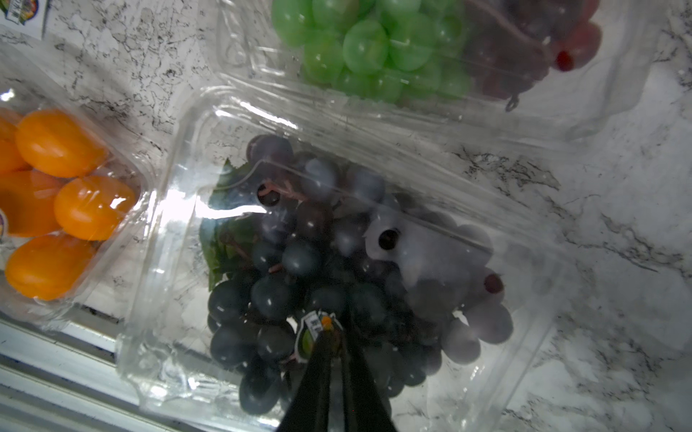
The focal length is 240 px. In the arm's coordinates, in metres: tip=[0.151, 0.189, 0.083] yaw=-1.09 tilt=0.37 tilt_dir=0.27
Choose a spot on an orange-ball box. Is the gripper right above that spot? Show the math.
Orange-ball box: at (60, 206)
Where the gripper would land: (330, 275)
Gap right in the image ≈ -0.139 m
Gap up in the image ≈ 0.048 m
Image right, in the arm's axes = (cos(yaw), sin(yaw)) = (cos(-1.09), sin(-1.09)) = (0.462, -0.887)
Image up, in the arm's axes = (-sin(yaw), cos(yaw)) = (0.887, 0.462)
Move = gap right · image right + gap up · image up = -0.139 · (0.462, -0.887) + 0.048 · (0.887, 0.462) = (-0.022, 0.145) m
Target = tip + move = (0.151, 0.189) + (-0.022, 0.145) = (0.129, 0.334) m
Distance to move = √((-0.022)² + 0.145²) = 0.147 m
Lined up (within 0.02 m)? 0.147 ≥ 0.02, so no
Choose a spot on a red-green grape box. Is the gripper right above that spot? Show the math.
Red-green grape box: at (374, 45)
Where the gripper would land: (330, 275)
Gap right in the image ≈ 0.014 m
Gap up in the image ≈ 0.110 m
Image right, in the arm's axes = (cos(yaw), sin(yaw)) = (cos(-1.09), sin(-1.09)) = (0.462, -0.887)
Image up, in the arm's axes = (-sin(yaw), cos(yaw)) = (0.887, 0.462)
Move = gap right · image right + gap up · image up = 0.014 · (0.462, -0.887) + 0.110 · (0.887, 0.462) = (0.104, 0.038) m
Target = tip + move = (0.151, 0.189) + (0.104, 0.038) = (0.255, 0.227) m
Distance to move = √(0.104² + 0.038²) = 0.111 m
Lined up (within 0.02 m)? 0.111 ≥ 0.02, so no
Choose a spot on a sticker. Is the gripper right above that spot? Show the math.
Sticker: at (314, 331)
Where the gripper would land: (330, 275)
Gap right in the image ≈ -0.010 m
Gap up in the image ≈ 0.009 m (as if seen from straight overhead; perspective puts the point's pixel below the landing spot)
Image right, in the arm's axes = (cos(yaw), sin(yaw)) = (cos(-1.09), sin(-1.09)) = (0.462, -0.887)
Image up, in the arm's axes = (-sin(yaw), cos(yaw)) = (0.887, 0.462)
Move = gap right · image right + gap up · image up = -0.010 · (0.462, -0.887) + 0.009 · (0.887, 0.462) = (0.003, 0.013) m
Target = tip + move = (0.151, 0.189) + (0.003, 0.013) = (0.154, 0.202) m
Distance to move = √(0.003² + 0.013²) = 0.013 m
Lined up (within 0.02 m)? 0.013 < 0.02, so yes
